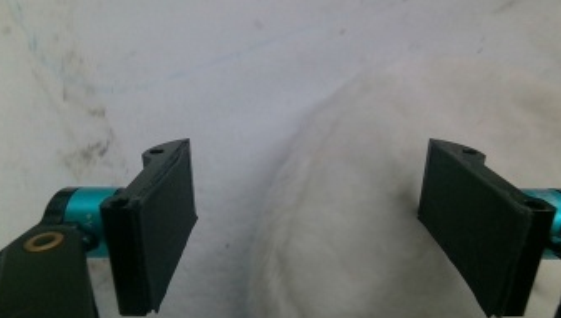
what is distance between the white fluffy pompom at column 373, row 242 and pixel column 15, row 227 It comes to 4.3 inches.
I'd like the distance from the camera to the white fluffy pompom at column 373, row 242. The depth is 4.8 inches.
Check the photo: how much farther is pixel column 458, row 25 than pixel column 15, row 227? About 3.9 inches further away.
